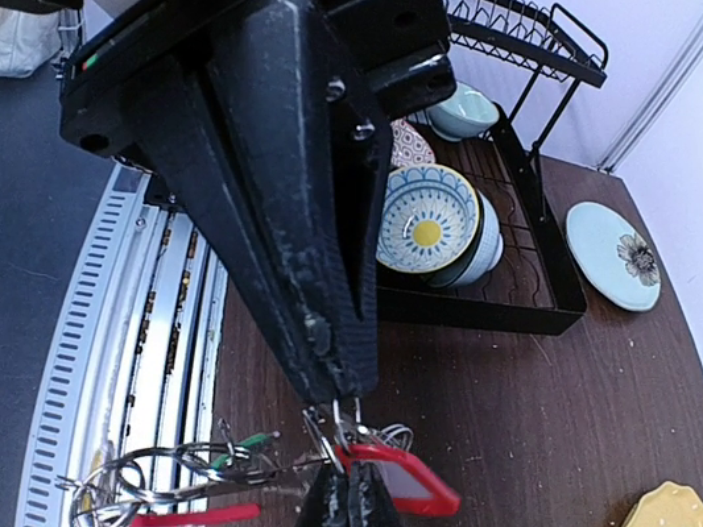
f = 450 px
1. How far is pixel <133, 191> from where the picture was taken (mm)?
About 450 mm
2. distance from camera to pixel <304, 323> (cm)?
About 8.0 cm
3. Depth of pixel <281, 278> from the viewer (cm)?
About 8.0 cm
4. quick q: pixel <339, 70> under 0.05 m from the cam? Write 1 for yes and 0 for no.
0
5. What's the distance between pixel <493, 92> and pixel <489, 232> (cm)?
About 39.5 cm
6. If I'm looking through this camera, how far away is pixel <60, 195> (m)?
About 0.417 m
